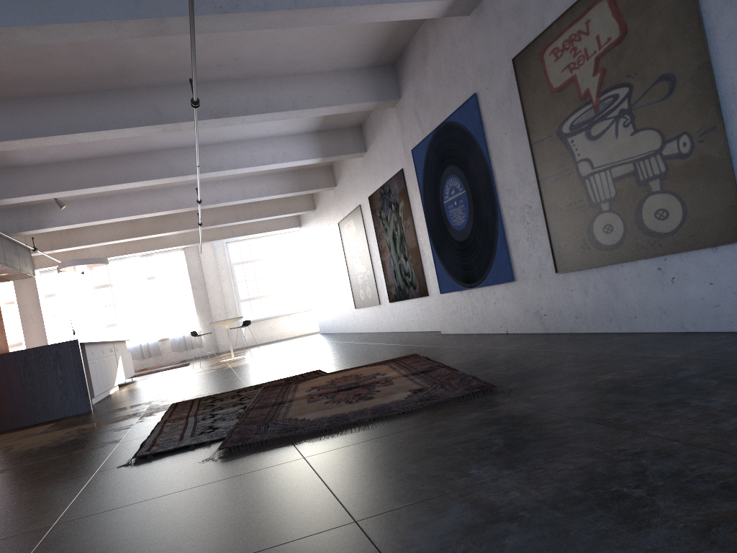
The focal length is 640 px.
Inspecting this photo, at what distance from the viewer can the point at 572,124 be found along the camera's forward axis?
544 centimetres

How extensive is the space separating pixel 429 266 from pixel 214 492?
6898mm

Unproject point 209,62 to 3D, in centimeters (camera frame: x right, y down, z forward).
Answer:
(-230, -281, 786)

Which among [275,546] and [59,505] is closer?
[275,546]

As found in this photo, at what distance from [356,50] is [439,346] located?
408 cm

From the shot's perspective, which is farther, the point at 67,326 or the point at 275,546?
the point at 67,326

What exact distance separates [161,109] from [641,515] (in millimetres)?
8148

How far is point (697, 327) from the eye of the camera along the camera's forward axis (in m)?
4.53

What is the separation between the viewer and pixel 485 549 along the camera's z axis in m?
1.61

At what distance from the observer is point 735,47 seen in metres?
3.81

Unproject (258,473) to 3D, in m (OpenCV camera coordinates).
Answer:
(-0.63, 0.84, 2.94)

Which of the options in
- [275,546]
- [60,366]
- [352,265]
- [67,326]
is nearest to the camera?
[275,546]

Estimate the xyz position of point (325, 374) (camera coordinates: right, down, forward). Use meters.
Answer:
(-0.74, 0.89, 6.78)

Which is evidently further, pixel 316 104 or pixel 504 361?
pixel 316 104

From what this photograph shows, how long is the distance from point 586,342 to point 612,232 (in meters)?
0.92

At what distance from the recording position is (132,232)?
16221mm

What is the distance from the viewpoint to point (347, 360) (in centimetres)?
815

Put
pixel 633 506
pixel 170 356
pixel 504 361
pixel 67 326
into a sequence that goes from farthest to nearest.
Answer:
pixel 170 356 → pixel 67 326 → pixel 504 361 → pixel 633 506

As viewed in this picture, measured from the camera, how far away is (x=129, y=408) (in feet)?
24.9

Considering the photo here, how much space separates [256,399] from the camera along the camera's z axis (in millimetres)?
5578

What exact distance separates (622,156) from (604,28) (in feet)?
3.20

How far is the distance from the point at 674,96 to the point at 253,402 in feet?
13.2

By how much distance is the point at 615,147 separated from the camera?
4984 mm
